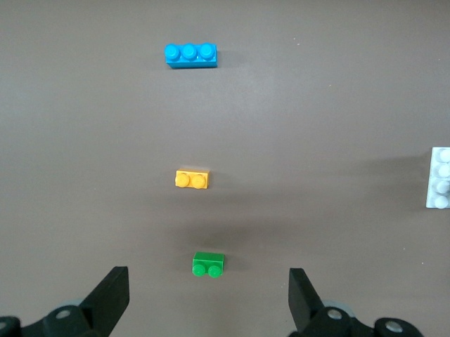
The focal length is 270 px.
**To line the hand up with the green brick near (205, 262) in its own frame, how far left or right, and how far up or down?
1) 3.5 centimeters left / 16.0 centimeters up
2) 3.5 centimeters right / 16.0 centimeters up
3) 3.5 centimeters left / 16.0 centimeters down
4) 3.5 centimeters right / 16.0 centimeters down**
3

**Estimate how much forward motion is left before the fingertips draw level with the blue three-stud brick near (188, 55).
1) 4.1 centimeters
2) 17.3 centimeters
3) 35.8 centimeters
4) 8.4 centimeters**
3

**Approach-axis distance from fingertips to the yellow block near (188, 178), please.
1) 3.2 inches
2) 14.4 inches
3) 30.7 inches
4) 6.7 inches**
2

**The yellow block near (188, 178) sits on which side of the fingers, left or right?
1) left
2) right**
1

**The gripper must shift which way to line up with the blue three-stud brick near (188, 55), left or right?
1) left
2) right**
1

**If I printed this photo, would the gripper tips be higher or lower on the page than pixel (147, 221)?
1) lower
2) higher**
1

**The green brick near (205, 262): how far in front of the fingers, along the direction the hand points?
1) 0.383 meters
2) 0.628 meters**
1

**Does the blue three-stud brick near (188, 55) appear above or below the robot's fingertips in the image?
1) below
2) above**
2

